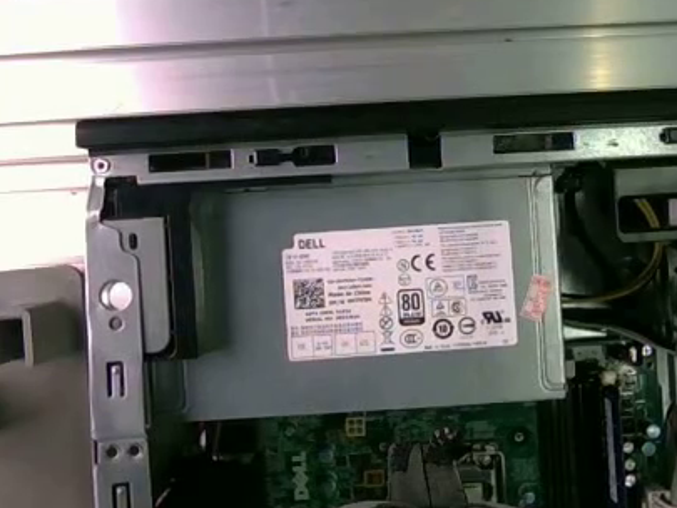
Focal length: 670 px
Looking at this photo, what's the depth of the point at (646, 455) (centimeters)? It's about 36cm away.
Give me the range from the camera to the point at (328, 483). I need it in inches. Looks like 15in.
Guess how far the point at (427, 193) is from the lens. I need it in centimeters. The point at (427, 193) sits about 22cm away.
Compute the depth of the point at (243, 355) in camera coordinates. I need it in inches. 9in from the camera.
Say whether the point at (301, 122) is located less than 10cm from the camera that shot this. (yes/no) No.
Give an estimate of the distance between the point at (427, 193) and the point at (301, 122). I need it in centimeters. Just about 5cm.
